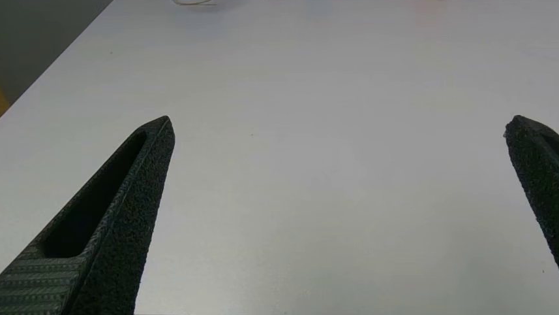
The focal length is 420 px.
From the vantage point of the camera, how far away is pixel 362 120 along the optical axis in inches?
13.04

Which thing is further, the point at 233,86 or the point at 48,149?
the point at 233,86

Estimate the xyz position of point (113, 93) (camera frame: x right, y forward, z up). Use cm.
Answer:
(-14.9, 38.9, 5.8)

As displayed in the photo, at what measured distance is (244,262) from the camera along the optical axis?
0.247 metres

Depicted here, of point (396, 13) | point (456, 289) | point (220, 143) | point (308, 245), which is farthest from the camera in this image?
point (396, 13)

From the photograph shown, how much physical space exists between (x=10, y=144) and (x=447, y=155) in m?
0.337

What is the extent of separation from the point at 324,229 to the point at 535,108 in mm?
207

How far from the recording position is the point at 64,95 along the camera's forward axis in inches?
15.48

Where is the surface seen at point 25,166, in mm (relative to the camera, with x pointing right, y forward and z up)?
(-188, 325, -7)

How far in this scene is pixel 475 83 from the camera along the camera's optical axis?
355 mm

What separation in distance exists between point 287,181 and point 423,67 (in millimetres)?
187

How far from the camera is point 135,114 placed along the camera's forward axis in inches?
14.24

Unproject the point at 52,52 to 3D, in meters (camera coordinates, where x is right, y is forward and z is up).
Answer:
(-0.490, 0.931, 0.228)

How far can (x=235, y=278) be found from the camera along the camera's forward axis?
0.240 metres

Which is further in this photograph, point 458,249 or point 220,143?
point 220,143

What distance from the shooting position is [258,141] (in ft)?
1.064

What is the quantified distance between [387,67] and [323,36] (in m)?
0.090

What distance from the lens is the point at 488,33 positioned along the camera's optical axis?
0.422m

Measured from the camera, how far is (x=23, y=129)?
1.178 feet

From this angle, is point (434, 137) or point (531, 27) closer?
point (434, 137)

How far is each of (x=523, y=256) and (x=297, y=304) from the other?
0.130m

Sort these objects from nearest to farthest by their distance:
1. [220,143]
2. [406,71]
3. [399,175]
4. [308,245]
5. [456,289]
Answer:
1. [456,289]
2. [308,245]
3. [399,175]
4. [220,143]
5. [406,71]

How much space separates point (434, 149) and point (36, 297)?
0.910 ft
